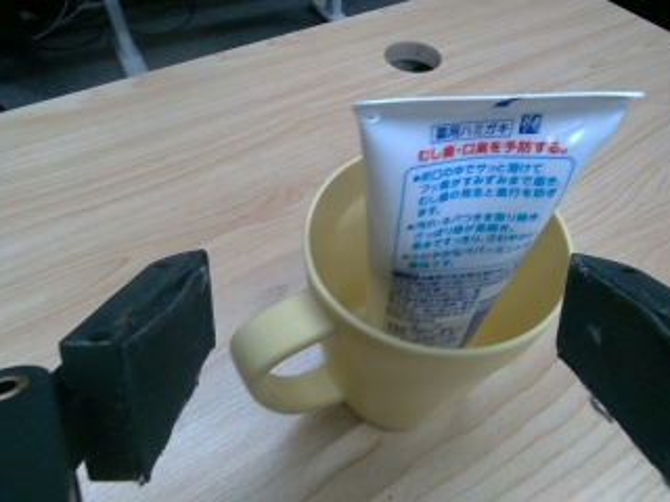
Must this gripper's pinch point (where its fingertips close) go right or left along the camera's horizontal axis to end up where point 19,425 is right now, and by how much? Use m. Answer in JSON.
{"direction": "left", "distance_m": 0.049}

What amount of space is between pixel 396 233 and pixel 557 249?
67 millimetres

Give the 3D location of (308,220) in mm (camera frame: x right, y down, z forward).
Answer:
(-8, -10, 146)

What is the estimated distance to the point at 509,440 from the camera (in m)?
0.204

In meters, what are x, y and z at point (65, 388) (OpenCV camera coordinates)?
(-0.038, 0.020, 0.065)

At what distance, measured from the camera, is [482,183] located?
0.109 meters

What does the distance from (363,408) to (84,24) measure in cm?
186.1

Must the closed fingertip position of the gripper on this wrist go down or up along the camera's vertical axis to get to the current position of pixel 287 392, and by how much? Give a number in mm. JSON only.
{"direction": "down", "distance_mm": 48}

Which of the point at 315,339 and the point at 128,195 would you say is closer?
the point at 315,339

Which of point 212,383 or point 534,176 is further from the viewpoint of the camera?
point 212,383

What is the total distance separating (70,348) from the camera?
64 mm

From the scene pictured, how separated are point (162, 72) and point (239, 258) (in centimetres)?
20.1

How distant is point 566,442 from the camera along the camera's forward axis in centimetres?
20.4

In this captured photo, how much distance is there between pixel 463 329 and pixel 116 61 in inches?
64.44

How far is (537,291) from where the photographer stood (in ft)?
0.505

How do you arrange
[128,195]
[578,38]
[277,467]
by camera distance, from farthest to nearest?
[578,38] > [128,195] > [277,467]

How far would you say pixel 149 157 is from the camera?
1.007 feet

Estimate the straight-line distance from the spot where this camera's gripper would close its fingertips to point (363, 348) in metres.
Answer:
0.029

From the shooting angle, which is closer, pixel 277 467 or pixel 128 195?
pixel 277 467

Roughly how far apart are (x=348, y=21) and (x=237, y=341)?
0.374 meters

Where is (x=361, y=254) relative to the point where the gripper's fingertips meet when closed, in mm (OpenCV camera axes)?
(0, -6, 77)

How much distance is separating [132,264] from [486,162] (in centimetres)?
21.3

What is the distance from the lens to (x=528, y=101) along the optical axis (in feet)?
0.312

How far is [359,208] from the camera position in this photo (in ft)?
0.582

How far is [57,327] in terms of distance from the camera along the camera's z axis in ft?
0.760

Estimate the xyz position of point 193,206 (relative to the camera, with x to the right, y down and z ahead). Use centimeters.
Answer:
(-8.7, -2.8, 28.2)

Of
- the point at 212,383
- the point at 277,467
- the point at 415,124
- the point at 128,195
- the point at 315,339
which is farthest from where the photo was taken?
the point at 128,195
